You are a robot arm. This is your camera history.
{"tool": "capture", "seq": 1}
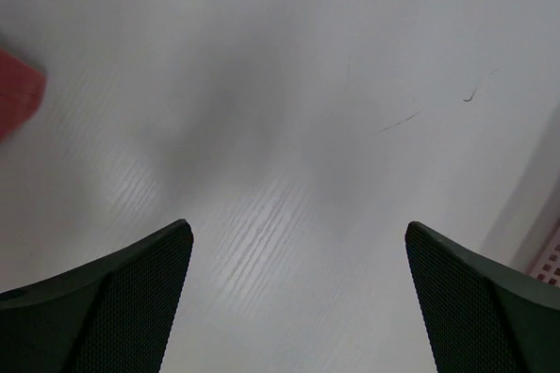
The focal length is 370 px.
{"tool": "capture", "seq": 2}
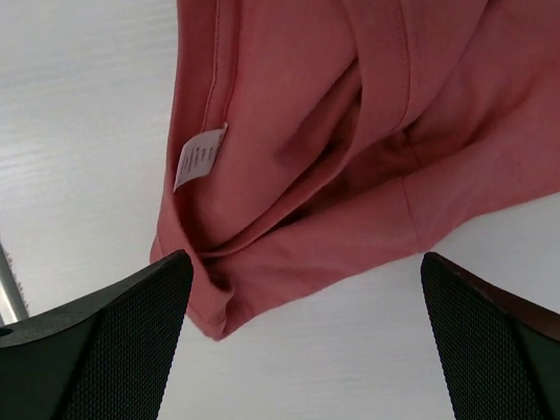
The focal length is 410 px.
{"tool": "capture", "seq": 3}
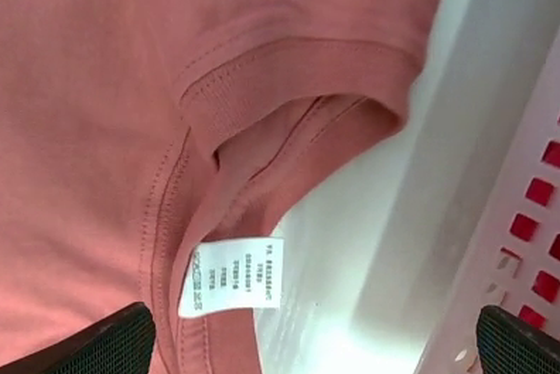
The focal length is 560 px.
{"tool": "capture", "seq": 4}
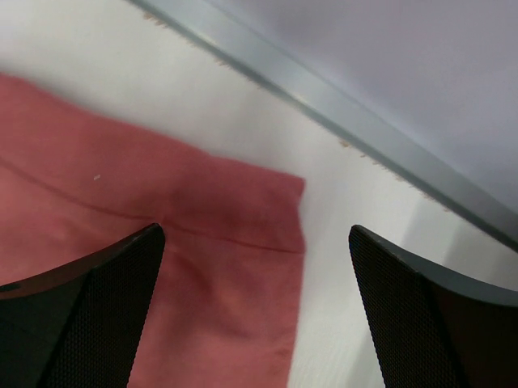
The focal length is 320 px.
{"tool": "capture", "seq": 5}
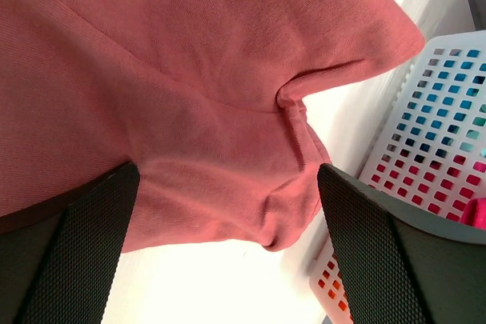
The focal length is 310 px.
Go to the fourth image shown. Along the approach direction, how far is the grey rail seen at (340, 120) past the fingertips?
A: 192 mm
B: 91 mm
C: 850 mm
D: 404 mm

B

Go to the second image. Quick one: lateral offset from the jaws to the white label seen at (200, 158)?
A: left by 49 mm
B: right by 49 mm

A

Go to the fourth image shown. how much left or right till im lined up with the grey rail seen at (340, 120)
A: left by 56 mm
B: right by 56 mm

B

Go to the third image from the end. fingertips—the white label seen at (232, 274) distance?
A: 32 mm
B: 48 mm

B

